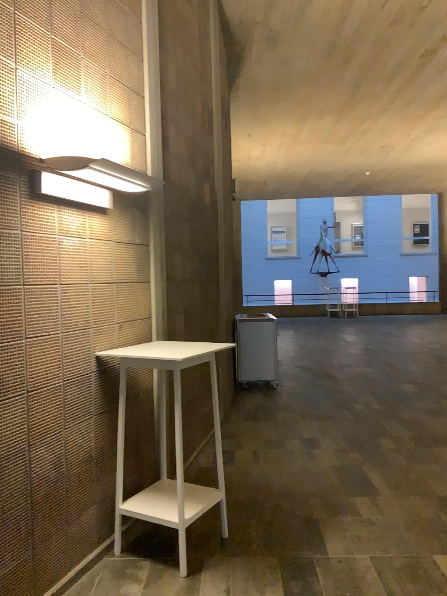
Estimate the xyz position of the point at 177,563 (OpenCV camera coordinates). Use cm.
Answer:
(-25, 147, 267)

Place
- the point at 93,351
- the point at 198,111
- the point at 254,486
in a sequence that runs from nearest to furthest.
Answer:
the point at 93,351
the point at 254,486
the point at 198,111

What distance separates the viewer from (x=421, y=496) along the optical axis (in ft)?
11.5

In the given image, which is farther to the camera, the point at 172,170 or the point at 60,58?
the point at 172,170

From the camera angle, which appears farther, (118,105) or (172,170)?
(172,170)

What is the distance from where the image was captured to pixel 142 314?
342 centimetres

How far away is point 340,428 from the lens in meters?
4.99

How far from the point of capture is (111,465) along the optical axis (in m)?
2.98

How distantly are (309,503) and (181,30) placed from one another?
392 cm

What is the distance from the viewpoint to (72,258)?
8.72 feet

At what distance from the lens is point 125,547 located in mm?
2895

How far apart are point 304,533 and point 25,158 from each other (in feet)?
8.58

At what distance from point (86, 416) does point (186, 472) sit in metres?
1.20

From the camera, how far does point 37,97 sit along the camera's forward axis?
7.89 ft

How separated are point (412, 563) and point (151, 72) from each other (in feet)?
11.4

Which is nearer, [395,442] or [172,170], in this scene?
[172,170]

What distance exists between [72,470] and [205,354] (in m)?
0.95

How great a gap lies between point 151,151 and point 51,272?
4.42 ft

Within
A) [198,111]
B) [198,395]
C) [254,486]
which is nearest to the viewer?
[254,486]

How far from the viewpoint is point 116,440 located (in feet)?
9.56

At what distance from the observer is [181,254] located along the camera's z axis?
4.28m

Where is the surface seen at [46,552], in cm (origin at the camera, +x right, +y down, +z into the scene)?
(-87, 128, 244)

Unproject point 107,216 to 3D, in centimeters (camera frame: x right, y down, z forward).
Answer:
(-69, -45, 297)
